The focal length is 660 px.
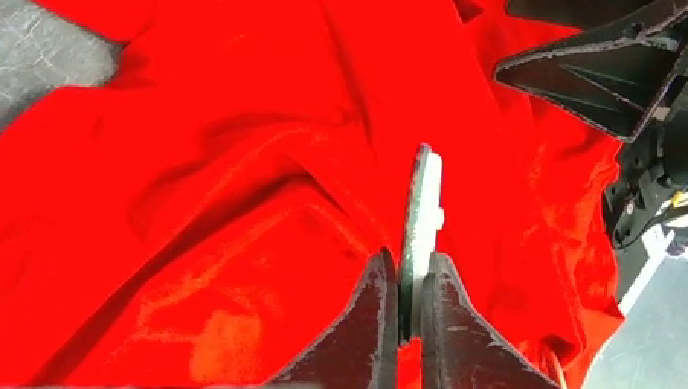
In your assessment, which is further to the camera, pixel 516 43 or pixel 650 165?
pixel 650 165

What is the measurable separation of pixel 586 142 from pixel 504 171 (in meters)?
0.11

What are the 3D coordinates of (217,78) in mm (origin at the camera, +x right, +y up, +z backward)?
(-52, 49, -285)

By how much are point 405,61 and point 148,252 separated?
0.464ft

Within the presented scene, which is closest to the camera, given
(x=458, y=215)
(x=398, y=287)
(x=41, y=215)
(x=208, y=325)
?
(x=398, y=287)

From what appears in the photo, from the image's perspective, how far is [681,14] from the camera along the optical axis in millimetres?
263

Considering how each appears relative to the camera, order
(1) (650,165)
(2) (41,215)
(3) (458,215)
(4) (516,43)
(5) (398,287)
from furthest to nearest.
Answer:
(1) (650,165), (4) (516,43), (3) (458,215), (2) (41,215), (5) (398,287)

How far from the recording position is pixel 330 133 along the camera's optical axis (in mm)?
301

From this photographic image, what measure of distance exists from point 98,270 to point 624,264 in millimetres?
393

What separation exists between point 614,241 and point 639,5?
19.2 centimetres

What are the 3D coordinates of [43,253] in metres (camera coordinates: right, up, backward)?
(-0.106, -0.021, -0.248)

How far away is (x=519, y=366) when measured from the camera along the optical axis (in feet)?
0.27

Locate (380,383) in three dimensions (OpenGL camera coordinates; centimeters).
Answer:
(0.5, -2.2, -7.9)

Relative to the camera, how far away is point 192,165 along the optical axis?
274 millimetres

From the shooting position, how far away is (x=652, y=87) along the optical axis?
308 millimetres

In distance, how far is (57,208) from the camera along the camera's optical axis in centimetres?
25.1

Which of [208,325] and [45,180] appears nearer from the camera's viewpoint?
[45,180]

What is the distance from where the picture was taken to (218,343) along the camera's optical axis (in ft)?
0.96

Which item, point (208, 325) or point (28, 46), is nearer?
point (28, 46)

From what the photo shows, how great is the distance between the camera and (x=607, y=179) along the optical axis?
43.7 centimetres

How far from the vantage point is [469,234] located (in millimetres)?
325

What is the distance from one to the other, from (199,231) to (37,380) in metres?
0.08

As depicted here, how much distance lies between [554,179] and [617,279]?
0.12 metres
